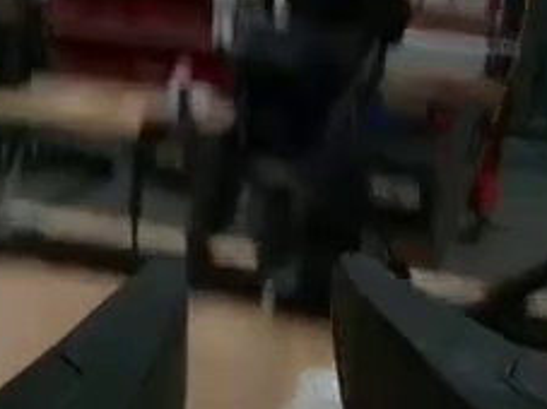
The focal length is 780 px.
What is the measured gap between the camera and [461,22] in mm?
3052

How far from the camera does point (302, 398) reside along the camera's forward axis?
1.477 feet

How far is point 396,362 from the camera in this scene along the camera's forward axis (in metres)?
0.08

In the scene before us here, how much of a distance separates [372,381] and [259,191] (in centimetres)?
38.9

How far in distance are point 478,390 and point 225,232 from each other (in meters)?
0.40

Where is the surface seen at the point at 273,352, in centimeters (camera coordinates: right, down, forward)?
(-0.2, 12.7, 68.6)

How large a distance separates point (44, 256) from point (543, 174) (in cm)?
488.5

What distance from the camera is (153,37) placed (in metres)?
3.98

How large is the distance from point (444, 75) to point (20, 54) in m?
1.81

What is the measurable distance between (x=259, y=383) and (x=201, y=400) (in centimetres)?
6.0

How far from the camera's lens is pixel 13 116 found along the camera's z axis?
7.552 ft

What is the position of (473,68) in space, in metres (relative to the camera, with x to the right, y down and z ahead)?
(0.642, -0.444, 2.578)

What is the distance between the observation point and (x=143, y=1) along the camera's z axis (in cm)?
401.7

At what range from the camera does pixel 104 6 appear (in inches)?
157.41

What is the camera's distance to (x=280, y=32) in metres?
0.45

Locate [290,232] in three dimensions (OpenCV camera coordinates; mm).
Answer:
(9, 15, 451)

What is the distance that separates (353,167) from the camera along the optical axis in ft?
1.45
